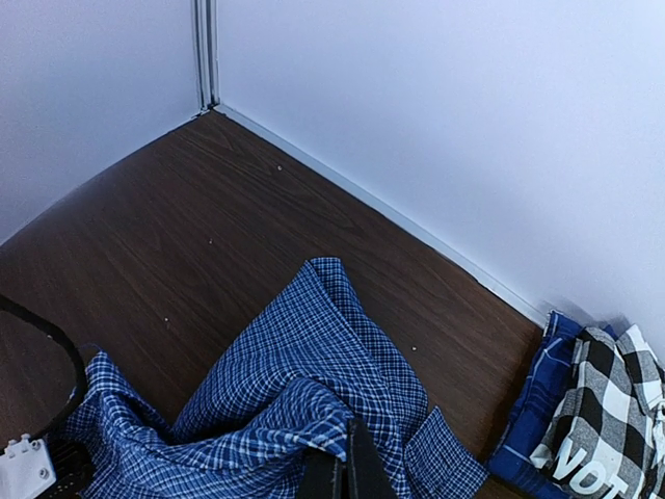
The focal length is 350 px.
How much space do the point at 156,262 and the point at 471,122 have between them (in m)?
0.391

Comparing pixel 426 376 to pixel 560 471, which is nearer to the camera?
pixel 560 471

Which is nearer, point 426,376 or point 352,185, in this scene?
point 426,376

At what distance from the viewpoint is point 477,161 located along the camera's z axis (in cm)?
37.5

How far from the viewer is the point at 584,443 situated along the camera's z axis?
217mm

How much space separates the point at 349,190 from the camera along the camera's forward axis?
1.650ft

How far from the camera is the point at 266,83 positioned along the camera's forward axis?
1.666 feet

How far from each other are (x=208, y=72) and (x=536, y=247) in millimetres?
595

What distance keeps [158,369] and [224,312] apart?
0.094 m

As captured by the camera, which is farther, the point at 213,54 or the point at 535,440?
the point at 213,54

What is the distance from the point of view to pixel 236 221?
1.407 ft

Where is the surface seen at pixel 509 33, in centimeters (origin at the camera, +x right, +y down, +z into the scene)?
(16.5, -20.4, 26.7)

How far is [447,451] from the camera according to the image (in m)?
0.275

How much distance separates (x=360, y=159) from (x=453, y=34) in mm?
225

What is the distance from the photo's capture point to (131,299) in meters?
0.343

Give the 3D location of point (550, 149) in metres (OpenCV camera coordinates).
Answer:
(0.220, -0.102, 0.310)

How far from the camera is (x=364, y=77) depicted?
0.401m

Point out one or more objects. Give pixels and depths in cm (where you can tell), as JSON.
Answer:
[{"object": "cloth", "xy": [302, 385]}, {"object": "black-and-white large-check shirt", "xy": [608, 385], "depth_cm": 26.3}]
